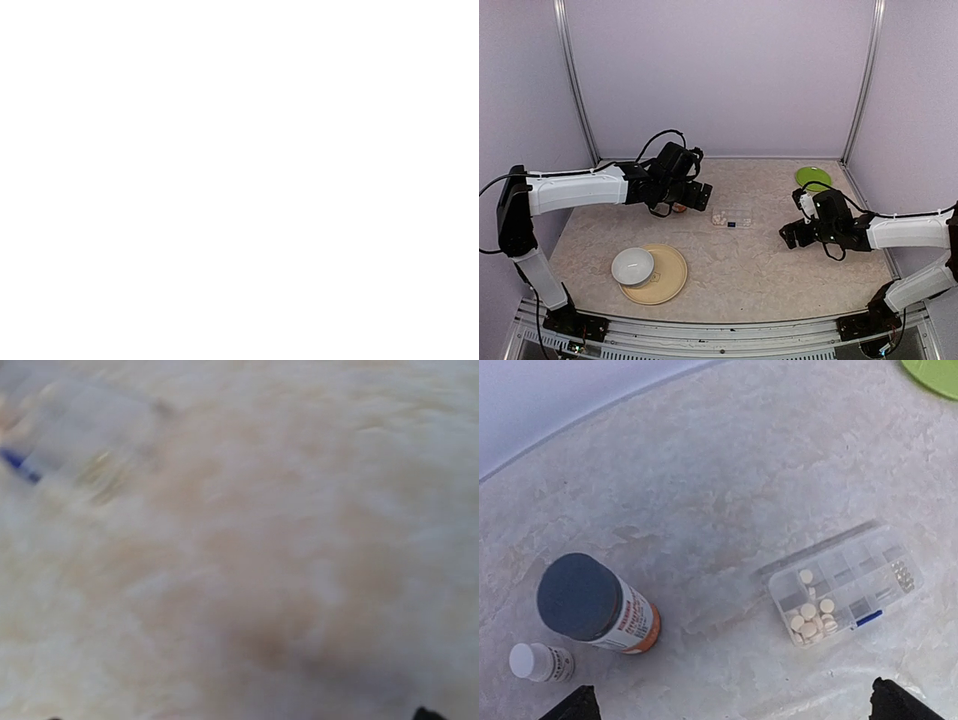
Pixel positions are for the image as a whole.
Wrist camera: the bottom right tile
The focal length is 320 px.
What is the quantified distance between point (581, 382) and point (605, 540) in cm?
23.6

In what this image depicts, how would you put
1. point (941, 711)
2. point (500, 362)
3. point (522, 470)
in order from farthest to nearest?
1. point (522, 470)
2. point (500, 362)
3. point (941, 711)

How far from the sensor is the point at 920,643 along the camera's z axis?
232mm

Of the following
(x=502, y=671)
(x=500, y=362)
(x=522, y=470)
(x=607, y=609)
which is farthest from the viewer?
(x=522, y=470)

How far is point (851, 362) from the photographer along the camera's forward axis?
38.8 cm

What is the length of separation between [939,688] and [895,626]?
7.3cm

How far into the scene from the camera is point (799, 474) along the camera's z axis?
31.7 centimetres

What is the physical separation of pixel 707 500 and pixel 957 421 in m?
0.350

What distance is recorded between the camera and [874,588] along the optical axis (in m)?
0.259

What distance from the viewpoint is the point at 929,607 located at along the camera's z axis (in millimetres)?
244

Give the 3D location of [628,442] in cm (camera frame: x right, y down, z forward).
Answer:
(-10.9, -11.7, 36.7)

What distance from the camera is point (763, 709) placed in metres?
0.231

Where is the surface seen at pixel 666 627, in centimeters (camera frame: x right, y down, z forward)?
(-4.5, 7.6, 27.0)

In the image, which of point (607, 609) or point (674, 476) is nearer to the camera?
point (607, 609)

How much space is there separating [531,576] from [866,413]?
43.1 centimetres

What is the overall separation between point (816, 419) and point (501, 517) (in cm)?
41.0

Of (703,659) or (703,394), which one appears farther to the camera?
(703,394)

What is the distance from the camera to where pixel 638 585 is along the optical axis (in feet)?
0.950

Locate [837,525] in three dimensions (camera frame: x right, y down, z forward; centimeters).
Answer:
(11.2, -1.4, 28.9)

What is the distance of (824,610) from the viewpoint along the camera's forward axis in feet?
0.839

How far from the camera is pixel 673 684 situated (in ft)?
0.817

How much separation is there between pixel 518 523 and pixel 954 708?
0.502 meters

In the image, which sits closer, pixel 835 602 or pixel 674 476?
pixel 835 602
